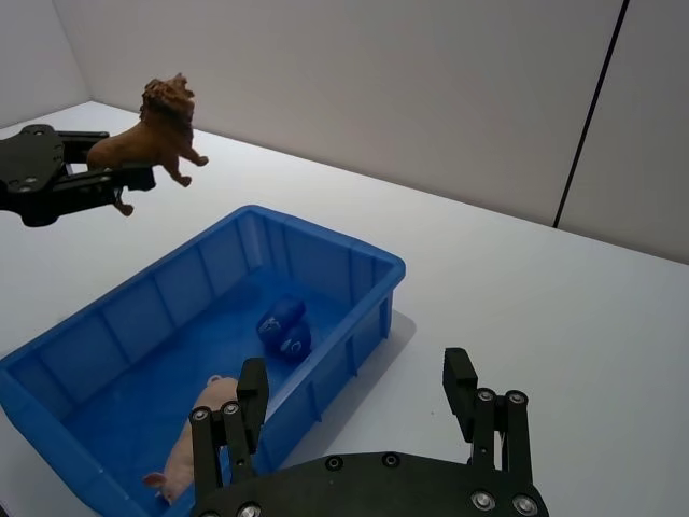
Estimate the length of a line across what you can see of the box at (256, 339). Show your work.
Physical size ≈ 25.2 cm
Opposite edges: (53, 468), (391, 254)
Apparent size = √((391 − 53)² + (468 − 254)²) = 400 px
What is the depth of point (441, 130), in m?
0.503
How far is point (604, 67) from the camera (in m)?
0.379
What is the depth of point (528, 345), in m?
0.353
